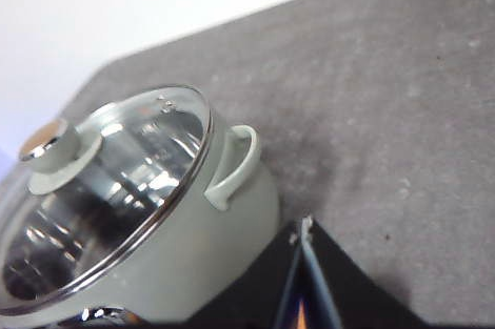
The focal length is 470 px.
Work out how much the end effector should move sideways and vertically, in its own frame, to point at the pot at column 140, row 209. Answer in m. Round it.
0.16 m left and 0.17 m down.
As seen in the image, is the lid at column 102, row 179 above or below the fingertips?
Above.
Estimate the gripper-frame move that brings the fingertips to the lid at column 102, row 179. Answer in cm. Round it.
20 cm left, 14 cm down and 32 cm forward.
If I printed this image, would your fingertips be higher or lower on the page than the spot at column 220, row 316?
Higher.
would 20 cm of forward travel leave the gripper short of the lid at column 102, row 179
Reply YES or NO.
YES.
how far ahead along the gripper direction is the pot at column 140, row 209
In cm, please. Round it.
31 cm.
